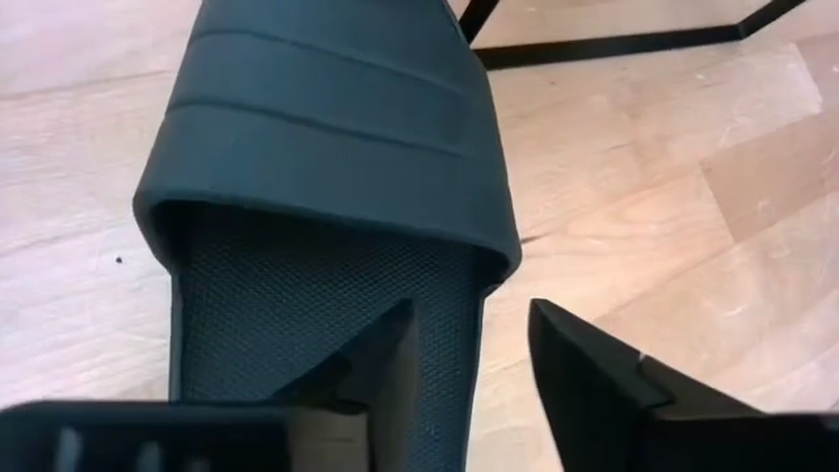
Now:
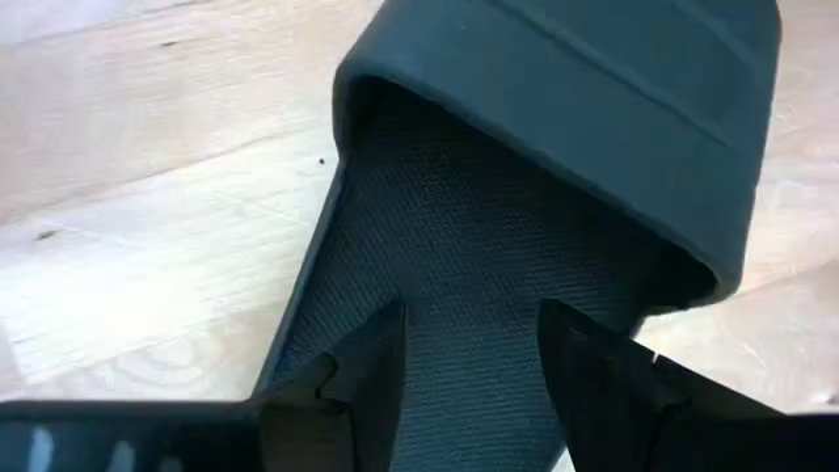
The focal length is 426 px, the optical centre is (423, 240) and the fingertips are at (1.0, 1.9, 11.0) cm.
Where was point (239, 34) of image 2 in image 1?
[24, 135]
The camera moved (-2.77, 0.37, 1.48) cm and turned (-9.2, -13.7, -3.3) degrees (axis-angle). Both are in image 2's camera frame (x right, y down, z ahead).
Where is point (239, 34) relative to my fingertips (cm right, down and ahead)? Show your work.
Same point in image 1: (24, 135)
Lens distortion: small
With the camera's turn undone = (24, 135) rotated by (9.2, 13.7, 3.3) degrees = (176, 65)
Shift in x = 176 - 239 = -63 px
Pixels from centre = 176 - 423 = -247 px
Depth = (focal length · move right - pixels from centre · move ahead) / shift = (426 · (-2.77) - (-247) · 1.48) / (-63) = (-1180.02 - (-365.56)) / (-63) = -814.46 / (-63) = 12.9 cm
Right of the camera = (x - centre x) · depth / focal length = (239 - 423) · 12.9 / 426 = -5.6 cm
Down from the camera = (y - centre y) · depth / focal length = (34 - 240) · 12.9 / 426 = -6.2 cm
From the fingertips = (right, down, depth) - fingertips = (-5.6, -6.2, 12.9) - (1.0, 1.9, 11.0) = (-6.6, -8.1, 1.9) cm
Between the fingers? no
